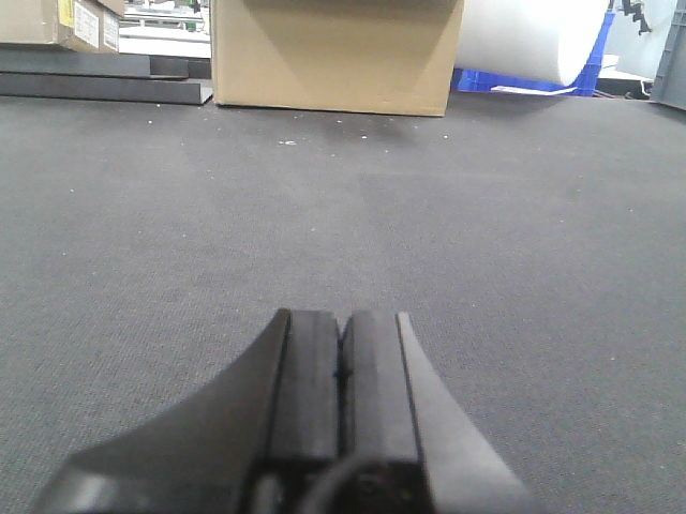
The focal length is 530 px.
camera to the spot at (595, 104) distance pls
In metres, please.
roughly 1.261 m
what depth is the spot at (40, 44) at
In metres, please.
roughly 0.874 m
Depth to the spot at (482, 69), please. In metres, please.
roughly 1.257 m
